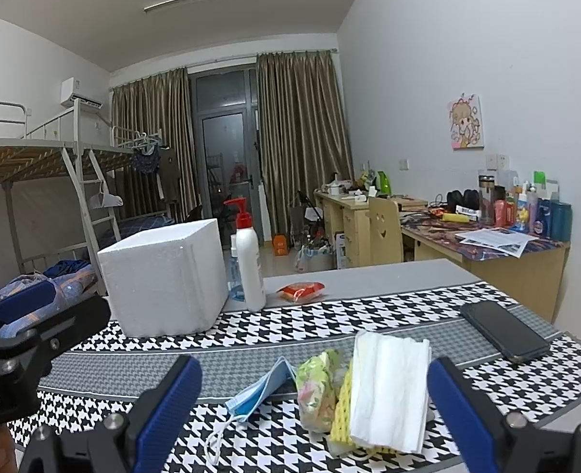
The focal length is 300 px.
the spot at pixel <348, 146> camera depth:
382cm
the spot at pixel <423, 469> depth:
17cm
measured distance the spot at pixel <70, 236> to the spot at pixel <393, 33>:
374cm
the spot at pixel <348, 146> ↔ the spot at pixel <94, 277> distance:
334cm
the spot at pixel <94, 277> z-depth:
178cm
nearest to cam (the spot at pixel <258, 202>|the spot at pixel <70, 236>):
The spot at pixel <70, 236>
